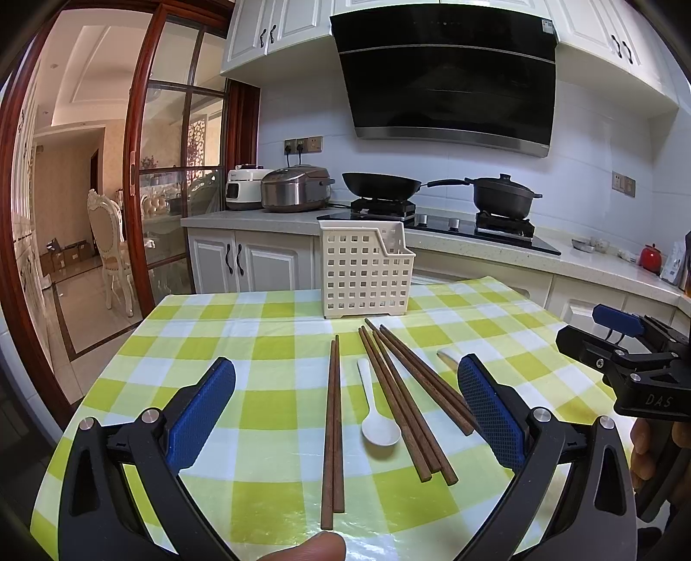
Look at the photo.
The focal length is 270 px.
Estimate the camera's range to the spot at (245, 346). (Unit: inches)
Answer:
Estimated at 13 inches.
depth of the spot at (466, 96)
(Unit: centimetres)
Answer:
Around 79 centimetres.
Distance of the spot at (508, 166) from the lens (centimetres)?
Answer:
Somewhere near 96 centimetres.
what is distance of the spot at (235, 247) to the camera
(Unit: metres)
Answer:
1.01 metres.
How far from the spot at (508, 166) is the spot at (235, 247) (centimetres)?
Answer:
Straight line: 125 centimetres.
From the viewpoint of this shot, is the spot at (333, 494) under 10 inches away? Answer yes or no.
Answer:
yes
